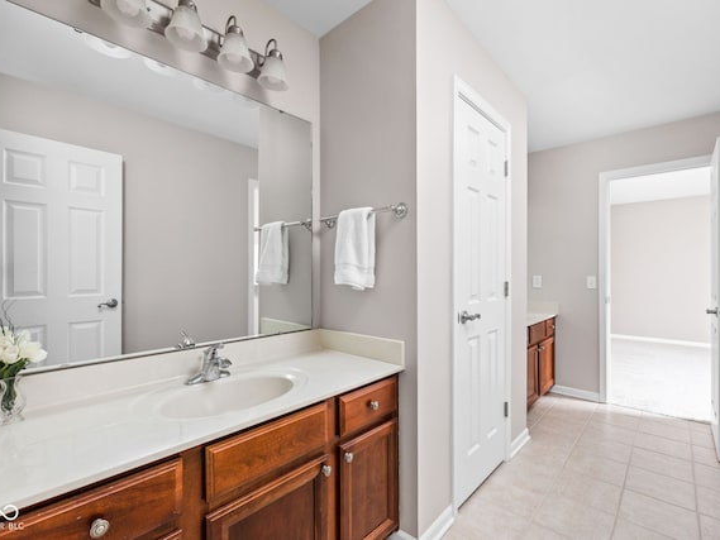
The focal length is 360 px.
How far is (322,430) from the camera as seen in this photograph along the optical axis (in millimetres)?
1228

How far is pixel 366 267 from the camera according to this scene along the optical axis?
1.61 meters

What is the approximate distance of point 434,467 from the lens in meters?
1.60

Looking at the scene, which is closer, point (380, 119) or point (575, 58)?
point (380, 119)

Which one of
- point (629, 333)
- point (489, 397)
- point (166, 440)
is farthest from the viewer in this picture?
point (629, 333)

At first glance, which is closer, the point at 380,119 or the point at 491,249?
the point at 380,119

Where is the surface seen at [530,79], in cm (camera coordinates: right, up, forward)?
(114, 127, 234)

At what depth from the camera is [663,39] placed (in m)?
1.93

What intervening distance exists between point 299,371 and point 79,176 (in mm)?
1041

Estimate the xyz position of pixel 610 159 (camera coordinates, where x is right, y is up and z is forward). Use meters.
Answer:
(2.31, 1.02, 3.21)

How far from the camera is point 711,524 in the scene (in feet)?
5.37

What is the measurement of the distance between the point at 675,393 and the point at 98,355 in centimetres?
458

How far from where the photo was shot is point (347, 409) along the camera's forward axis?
1.30 m

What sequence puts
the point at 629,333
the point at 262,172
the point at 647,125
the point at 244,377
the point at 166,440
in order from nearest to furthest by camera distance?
the point at 166,440 → the point at 244,377 → the point at 262,172 → the point at 647,125 → the point at 629,333

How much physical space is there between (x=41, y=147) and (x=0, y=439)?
850 mm

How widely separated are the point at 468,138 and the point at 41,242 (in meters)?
1.85

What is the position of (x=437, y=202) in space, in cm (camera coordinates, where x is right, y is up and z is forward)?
(36, 31, 163)

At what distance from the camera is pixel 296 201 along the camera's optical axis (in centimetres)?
187

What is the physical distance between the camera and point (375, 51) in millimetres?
1671

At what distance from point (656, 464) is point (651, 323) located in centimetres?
502

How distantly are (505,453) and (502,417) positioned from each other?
9.0 inches

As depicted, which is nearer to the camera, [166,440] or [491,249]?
[166,440]

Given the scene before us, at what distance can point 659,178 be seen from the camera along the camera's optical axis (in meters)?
4.55
